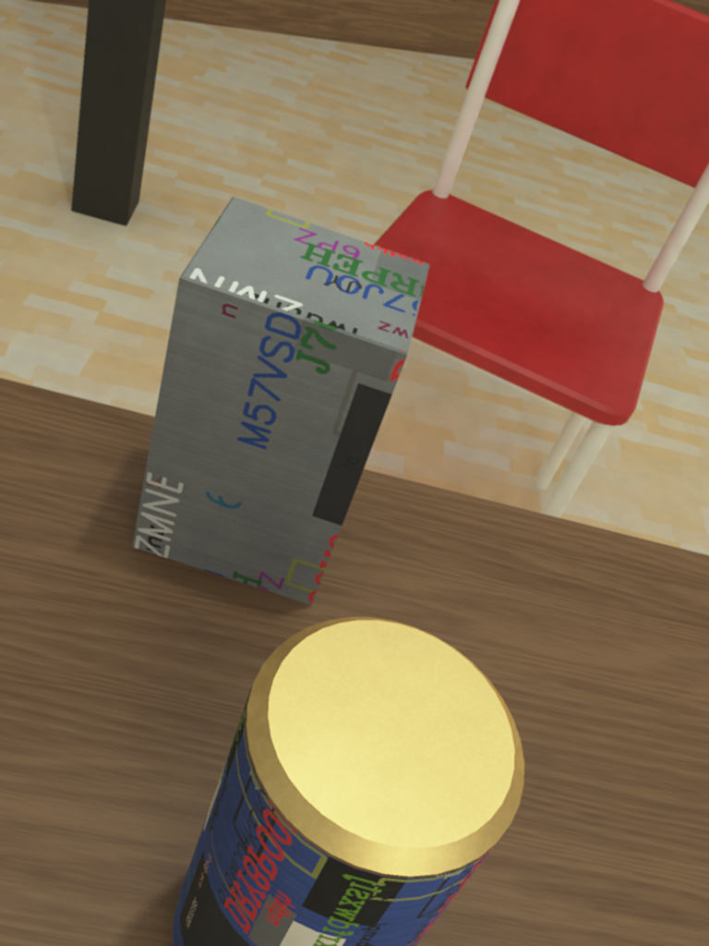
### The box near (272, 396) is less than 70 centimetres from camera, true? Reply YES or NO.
YES

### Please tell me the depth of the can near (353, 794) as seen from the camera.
20.2 centimetres

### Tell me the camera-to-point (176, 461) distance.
35.7 centimetres

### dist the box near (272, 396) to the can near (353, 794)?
16.1 centimetres

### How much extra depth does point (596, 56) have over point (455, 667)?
117.3 centimetres

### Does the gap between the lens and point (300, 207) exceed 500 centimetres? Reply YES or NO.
NO

